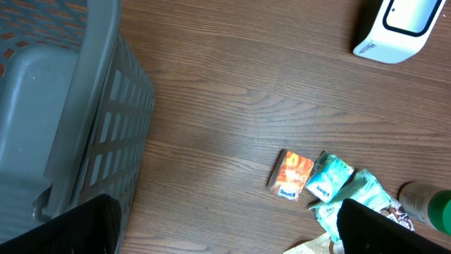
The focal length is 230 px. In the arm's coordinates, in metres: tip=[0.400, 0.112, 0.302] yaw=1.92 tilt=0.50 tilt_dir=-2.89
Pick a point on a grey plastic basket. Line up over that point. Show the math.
Grey plastic basket: at (77, 89)
Going straight down, the gripper lands at: (216, 153)
Error right in the image ≈ -0.074 m
Error up in the image ≈ 0.054 m
Image right, in the arm's axes = (cos(yaw), sin(yaw)) = (cos(1.92), sin(1.92)) = (-0.342, 0.940)
Image up, in the arm's axes = (-sin(yaw), cos(yaw)) = (-0.940, -0.342)
Move = error right · image right + error up · image up = -0.074 · (-0.342, 0.940) + 0.054 · (-0.940, -0.342) = (-0.025, -0.088) m
New position = tip + move = (0.400, 0.112) + (-0.025, -0.088) = (0.375, 0.024) m
Length of the move = √((-0.025)² + (-0.088)²) = 0.091 m
Lined up already (within 0.02 m)? 0.091 ≥ 0.02, so no
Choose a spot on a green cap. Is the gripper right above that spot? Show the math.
Green cap: at (440, 202)
Going straight down, the gripper lands at: (216, 153)
Error right in the image ≈ 0.332 m
Error up in the image ≈ -0.064 m
Image right, in the arm's axes = (cos(yaw), sin(yaw)) = (cos(1.92), sin(1.92)) = (-0.342, 0.940)
Image up, in the arm's axes = (-sin(yaw), cos(yaw)) = (-0.940, -0.342)
Move = error right · image right + error up · image up = 0.332 · (-0.342, 0.940) + (-0.064) · (-0.940, -0.342) = (-0.053, 0.334) m
New position = tip + move = (0.400, 0.112) + (-0.053, 0.334) = (0.347, 0.446) m
Length of the move = √((-0.053)² + 0.334²) = 0.338 m
Lined up (within 0.02 m)? 0.338 ≥ 0.02, so no
